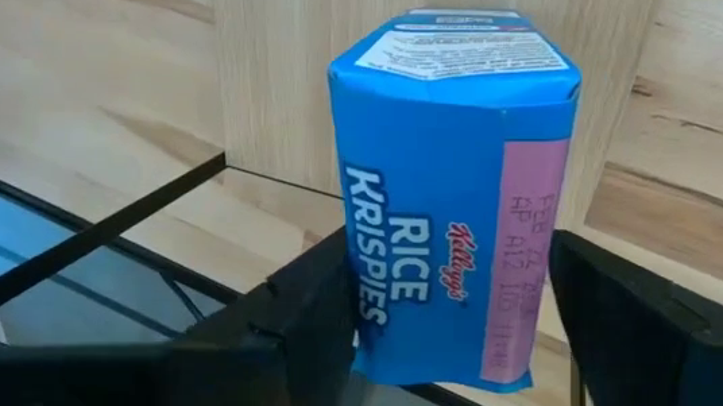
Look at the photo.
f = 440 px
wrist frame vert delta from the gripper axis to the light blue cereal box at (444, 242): 15 millimetres up
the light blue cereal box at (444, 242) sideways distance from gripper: 6 millimetres to the left
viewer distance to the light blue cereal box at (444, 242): 83 millimetres
